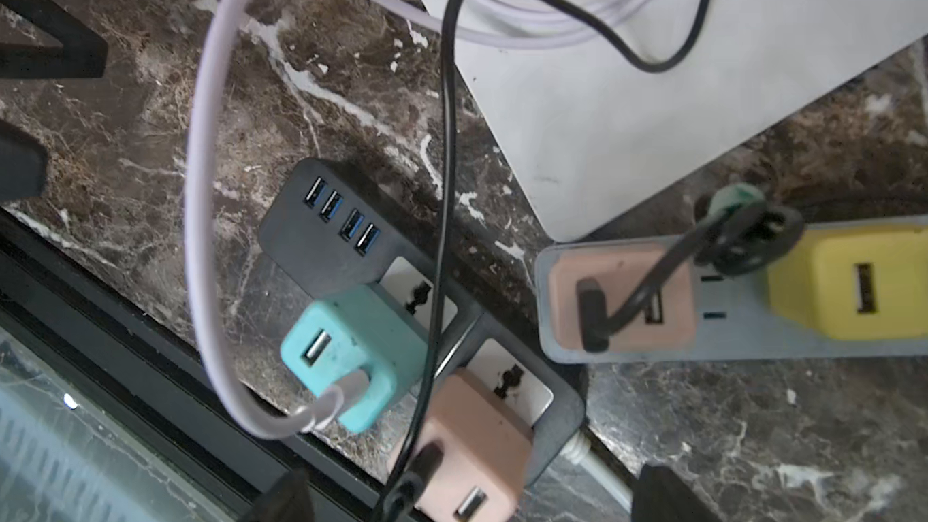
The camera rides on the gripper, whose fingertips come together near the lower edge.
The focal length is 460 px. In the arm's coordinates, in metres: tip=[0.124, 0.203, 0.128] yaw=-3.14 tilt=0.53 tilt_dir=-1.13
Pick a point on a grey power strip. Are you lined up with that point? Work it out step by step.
Grey power strip: at (737, 322)
Where the gripper would land: (532, 372)
Offset right in the picture ~ 0.074 m
Offset up in the picture ~ 0.022 m
Picture right, in the arm's axes = (cos(yaw), sin(yaw)) = (cos(-3.14), sin(-3.14)) = (-1.000, -0.002)
Picture up, in the arm's axes = (-sin(yaw), cos(yaw)) = (0.002, -1.000)
Move = offset right * picture right + offset up * picture up = 0.074 * (-1.000, -0.002) + 0.022 * (0.002, -1.000) = (-0.074, -0.022) m
Goal = tip + move = (0.124, 0.203) + (-0.074, -0.022) = (0.050, 0.181) m
Distance to move = sqrt((-0.074)**2 + (-0.022)**2) = 0.077 m
Lined up (within 0.02 m)? 0.077 >= 0.02, so no
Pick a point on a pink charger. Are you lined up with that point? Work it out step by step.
Pink charger: at (474, 457)
Where the gripper would land: (532, 372)
Offset right in the picture ~ -0.012 m
Offset up in the picture ~ -0.013 m
Picture right, in the arm's axes = (cos(yaw), sin(yaw)) = (cos(-3.14), sin(-3.14)) = (-1.000, -0.002)
Picture up, in the arm's axes = (-sin(yaw), cos(yaw)) = (0.002, -1.000)
Move = offset right * picture right + offset up * picture up = -0.012 * (-1.000, -0.002) + (-0.013) * (0.002, -1.000) = (0.012, 0.013) m
Goal = tip + move = (0.124, 0.203) + (0.012, 0.013) = (0.136, 0.216) m
Distance to move = sqrt(0.012**2 + 0.013**2) = 0.018 m
Lined up (within 0.02 m)? 0.018 < 0.02, so yes
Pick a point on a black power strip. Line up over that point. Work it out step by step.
Black power strip: at (333, 230)
Where the gripper would land: (532, 372)
Offset right in the picture ~ -0.088 m
Offset up in the picture ~ 0.053 m
Picture right, in the arm's axes = (cos(yaw), sin(yaw)) = (cos(-3.14), sin(-3.14)) = (-1.000, -0.002)
Picture up, in the arm's axes = (-sin(yaw), cos(yaw)) = (0.002, -1.000)
Move = offset right * picture right + offset up * picture up = -0.088 * (-1.000, -0.002) + 0.053 * (0.002, -1.000) = (0.088, -0.053) m
Goal = tip + move = (0.124, 0.203) + (0.088, -0.053) = (0.212, 0.150) m
Distance to move = sqrt(0.088**2 + (-0.053)**2) = 0.103 m
Lined up to begin with (within 0.02 m)? 0.103 >= 0.02, so no
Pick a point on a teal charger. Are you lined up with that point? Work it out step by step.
Teal charger: at (347, 350)
Where the gripper would land: (532, 372)
Offset right in the picture ~ -0.055 m
Offset up in the picture ~ 0.016 m
Picture right, in the arm's axes = (cos(yaw), sin(yaw)) = (cos(-3.14), sin(-3.14)) = (-1.000, -0.002)
Picture up, in the arm's axes = (-sin(yaw), cos(yaw)) = (0.002, -1.000)
Move = offset right * picture right + offset up * picture up = -0.055 * (-1.000, -0.002) + 0.016 * (0.002, -1.000) = (0.055, -0.016) m
Goal = tip + move = (0.124, 0.203) + (0.055, -0.016) = (0.179, 0.187) m
Distance to move = sqrt(0.055**2 + (-0.016)**2) = 0.057 m
Lined up (within 0.02 m)? 0.057 >= 0.02, so no
